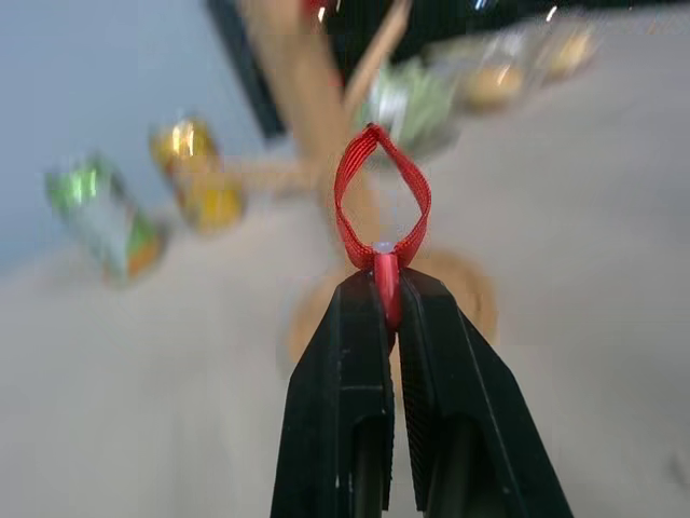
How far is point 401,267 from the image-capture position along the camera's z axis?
94 mm

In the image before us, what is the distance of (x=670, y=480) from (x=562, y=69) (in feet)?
1.548

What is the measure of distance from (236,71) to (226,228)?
1.350 feet

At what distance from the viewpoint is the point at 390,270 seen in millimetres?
89

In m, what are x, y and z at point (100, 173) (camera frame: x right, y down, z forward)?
(-0.220, -0.079, 0.380)

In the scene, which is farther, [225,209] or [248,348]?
[225,209]

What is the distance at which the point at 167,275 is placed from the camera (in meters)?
0.431

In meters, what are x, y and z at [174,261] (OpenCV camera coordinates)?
(-0.183, 0.001, 0.453)

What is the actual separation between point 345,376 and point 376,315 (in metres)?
0.015

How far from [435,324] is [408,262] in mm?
29

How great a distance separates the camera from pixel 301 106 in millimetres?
183

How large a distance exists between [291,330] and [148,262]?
216 millimetres

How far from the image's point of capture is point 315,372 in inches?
2.64

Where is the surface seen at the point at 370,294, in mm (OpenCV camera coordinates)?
(5, 6, 81)

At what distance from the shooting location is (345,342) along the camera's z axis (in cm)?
6.8

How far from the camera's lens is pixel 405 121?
422mm

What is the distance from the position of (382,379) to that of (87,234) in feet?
1.324

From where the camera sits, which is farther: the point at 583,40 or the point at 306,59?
the point at 583,40

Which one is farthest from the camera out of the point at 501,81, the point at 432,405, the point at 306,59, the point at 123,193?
the point at 501,81

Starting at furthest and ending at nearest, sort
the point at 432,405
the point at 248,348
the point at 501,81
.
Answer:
the point at 501,81 > the point at 248,348 > the point at 432,405

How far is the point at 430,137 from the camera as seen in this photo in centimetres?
42.6

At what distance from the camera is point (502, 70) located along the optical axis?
1.606 feet

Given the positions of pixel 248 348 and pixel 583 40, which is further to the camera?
pixel 583 40
